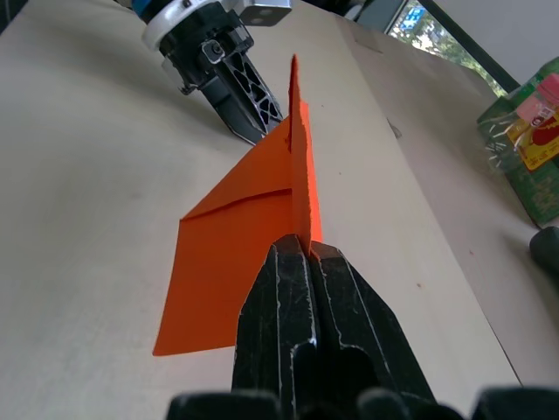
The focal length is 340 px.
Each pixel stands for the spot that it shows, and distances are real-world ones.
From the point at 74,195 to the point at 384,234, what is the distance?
0.221m

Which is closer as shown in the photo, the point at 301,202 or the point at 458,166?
the point at 301,202

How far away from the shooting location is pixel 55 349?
14.7 centimetres

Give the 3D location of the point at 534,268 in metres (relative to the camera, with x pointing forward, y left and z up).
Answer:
(0.342, -0.258, -0.061)

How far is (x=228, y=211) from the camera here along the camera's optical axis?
6.66 inches

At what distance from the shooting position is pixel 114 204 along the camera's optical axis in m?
0.199

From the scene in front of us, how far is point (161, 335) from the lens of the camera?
0.164 m

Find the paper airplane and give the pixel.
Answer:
(236, 236)

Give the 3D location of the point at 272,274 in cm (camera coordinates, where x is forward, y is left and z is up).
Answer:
(7.1, 0.1, -1.4)

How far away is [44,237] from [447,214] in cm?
33.1

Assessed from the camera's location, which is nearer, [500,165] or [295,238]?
[295,238]

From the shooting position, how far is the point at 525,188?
15.78 inches

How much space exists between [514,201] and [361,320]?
46.1cm

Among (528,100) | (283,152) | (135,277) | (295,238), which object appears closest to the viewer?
(295,238)

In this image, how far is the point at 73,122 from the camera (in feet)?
0.733

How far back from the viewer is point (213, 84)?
249 millimetres

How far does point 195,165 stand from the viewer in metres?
0.240

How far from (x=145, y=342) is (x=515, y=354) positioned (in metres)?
0.261
